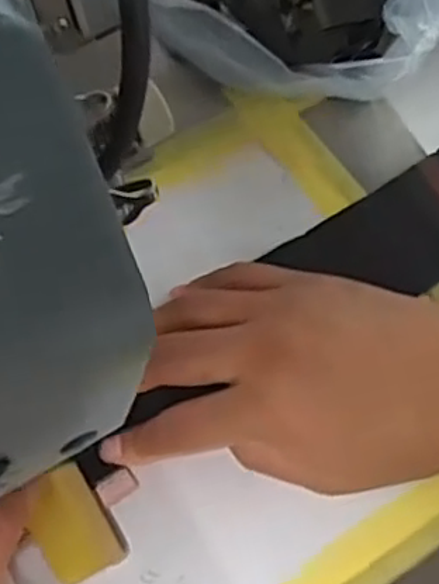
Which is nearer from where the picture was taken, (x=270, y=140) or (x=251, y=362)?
(x=251, y=362)

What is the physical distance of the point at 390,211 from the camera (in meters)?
0.382

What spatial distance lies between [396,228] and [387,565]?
5.92 inches

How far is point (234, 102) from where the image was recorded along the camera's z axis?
0.425 meters

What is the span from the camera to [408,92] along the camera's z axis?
0.423 metres

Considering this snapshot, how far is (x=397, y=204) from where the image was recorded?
15.09 inches

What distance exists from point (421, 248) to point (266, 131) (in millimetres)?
101

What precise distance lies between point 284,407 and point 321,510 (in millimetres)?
64

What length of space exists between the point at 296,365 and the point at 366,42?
0.191 m

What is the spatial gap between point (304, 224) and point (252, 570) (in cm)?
15.6

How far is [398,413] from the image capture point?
0.934ft

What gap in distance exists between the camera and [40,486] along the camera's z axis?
332 millimetres

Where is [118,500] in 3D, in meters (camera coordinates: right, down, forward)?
(-0.040, 0.084, 0.335)

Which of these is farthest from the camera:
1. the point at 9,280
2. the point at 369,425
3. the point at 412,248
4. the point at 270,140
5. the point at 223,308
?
the point at 270,140

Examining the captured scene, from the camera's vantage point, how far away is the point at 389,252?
373 mm

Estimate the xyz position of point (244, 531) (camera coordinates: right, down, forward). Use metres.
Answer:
(0.010, 0.096, 0.331)

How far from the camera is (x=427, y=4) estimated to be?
0.372 m

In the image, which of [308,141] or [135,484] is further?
[308,141]

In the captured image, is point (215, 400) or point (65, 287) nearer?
point (65, 287)

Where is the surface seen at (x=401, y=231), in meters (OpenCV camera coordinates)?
(0.085, -0.028, 0.378)

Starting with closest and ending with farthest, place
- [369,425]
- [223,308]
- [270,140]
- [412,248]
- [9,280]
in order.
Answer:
1. [9,280]
2. [369,425]
3. [223,308]
4. [412,248]
5. [270,140]

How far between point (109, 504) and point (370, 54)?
9.74 inches

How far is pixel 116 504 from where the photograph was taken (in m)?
0.334
